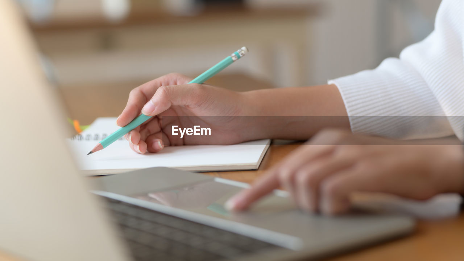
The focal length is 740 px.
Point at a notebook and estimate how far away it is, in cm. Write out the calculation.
Position in the image: (162, 158)
Opposite edges: (70, 148), (262, 158)
Size in pixels = √((262 − 70)² + (158 − 148)²) = 192 px
Physical size ≈ 17.3 cm
Distance = focal length × physical size ÷ size in pixels = 740 × 17.3 ÷ 192 = 66.7 cm
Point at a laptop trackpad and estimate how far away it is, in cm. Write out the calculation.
Position in the image: (211, 199)
Opposite edges: (130, 195), (293, 204)
Size in pixels = √((293 − 130)² + (204 − 195)²) = 163 px
Physical size ≈ 11.3 cm
Distance = focal length × physical size ÷ size in pixels = 740 × 11.3 ÷ 163 = 51.3 cm
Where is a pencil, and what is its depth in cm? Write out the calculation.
Position in the image: (145, 117)
Opposite edges: (88, 154), (247, 49)
Size in pixels = √((247 − 88)² + (154 − 49)²) = 191 px
Physical size ≈ 18.5 cm
Distance = focal length × physical size ÷ size in pixels = 740 × 18.5 ÷ 191 = 71.7 cm
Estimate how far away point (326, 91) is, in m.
0.74
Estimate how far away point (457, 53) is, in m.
0.70
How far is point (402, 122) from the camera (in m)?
0.71
